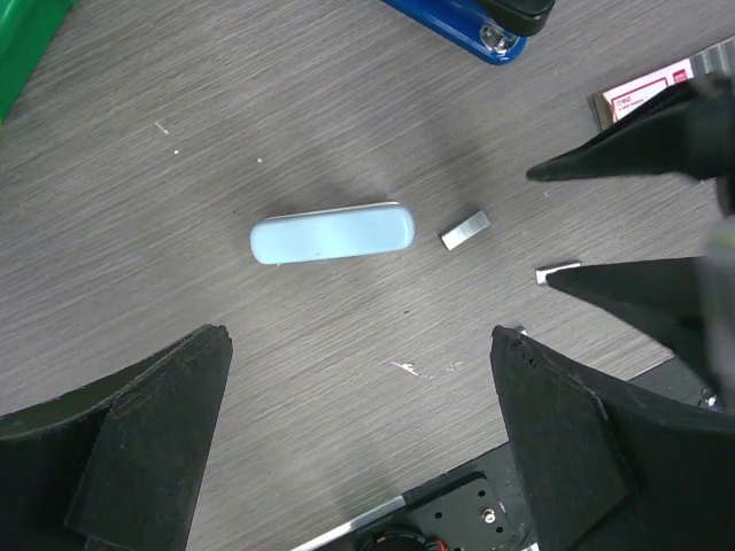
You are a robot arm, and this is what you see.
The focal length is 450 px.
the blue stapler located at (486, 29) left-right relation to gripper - Right.
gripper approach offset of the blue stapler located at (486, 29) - 23.9 centimetres.
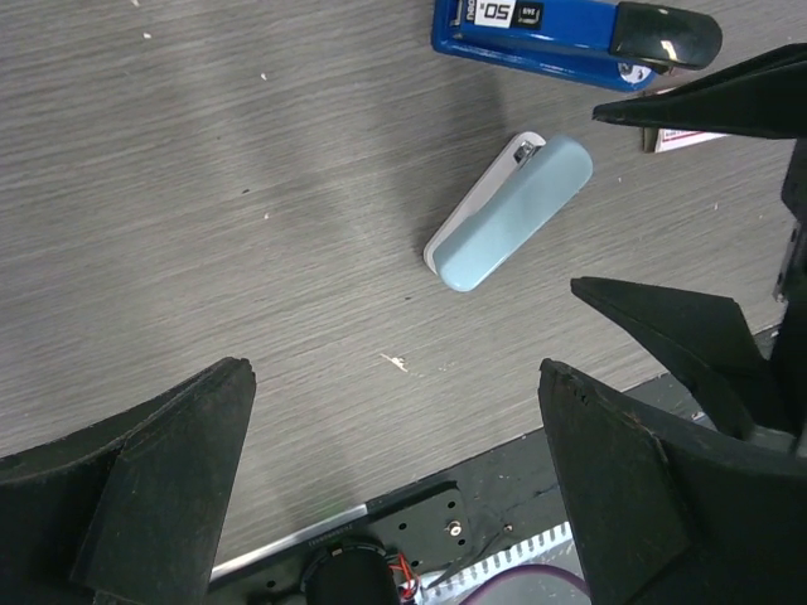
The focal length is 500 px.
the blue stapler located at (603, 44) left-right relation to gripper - Right.
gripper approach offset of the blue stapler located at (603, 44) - 18.4 centimetres.
